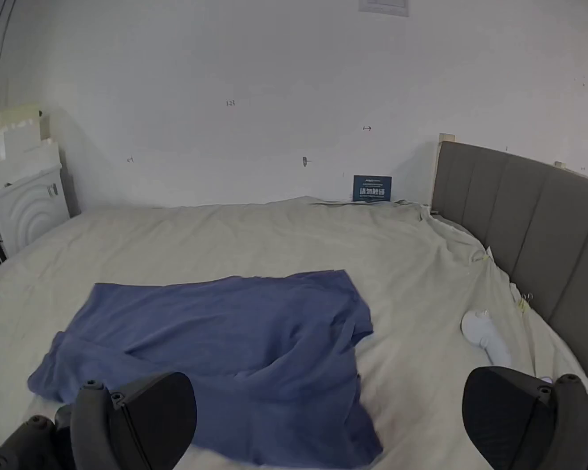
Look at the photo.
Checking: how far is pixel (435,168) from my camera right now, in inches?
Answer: 39.5 in
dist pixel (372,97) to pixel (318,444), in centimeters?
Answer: 114.6 cm
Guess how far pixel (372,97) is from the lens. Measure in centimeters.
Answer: 94.8 cm
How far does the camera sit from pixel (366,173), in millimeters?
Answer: 1084 mm
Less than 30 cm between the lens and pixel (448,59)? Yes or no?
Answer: No
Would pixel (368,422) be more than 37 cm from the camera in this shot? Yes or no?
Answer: No
